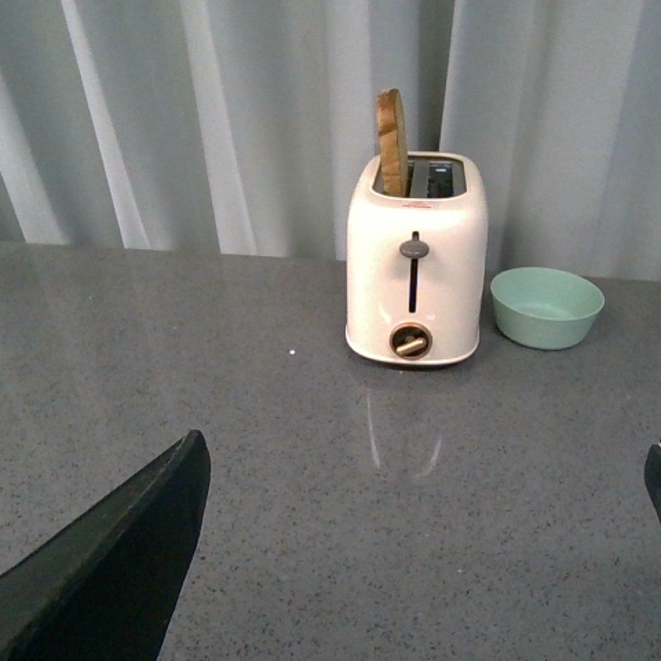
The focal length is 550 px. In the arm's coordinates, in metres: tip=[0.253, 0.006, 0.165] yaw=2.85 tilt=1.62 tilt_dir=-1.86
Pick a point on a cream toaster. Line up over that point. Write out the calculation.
Cream toaster: pixel (416, 247)
Where the gripper would land: below the picture
Offset right in the picture ≈ 0.028 m
Offset up in the picture ≈ 0.352 m
Picture right, in the arm's axes = (cos(yaw), sin(yaw)) = (cos(2.85), sin(2.85)) = (-0.958, 0.287)
Picture up, in the arm's axes = (-sin(yaw), cos(yaw)) = (-0.287, -0.958)
Move = offset right · picture right + offset up · picture up = 0.028 · (-0.958, 0.287) + 0.352 · (-0.287, -0.958) = (-0.128, -0.329) m
Goal = tip + move = (0.253, 0.006) + (-0.128, -0.329) = (0.125, -0.323) m
Length of the move = √((-0.128)² + (-0.329)²) = 0.353 m
Lined up to begin with (within 0.02 m)? 0.353 ≥ 0.02, so no
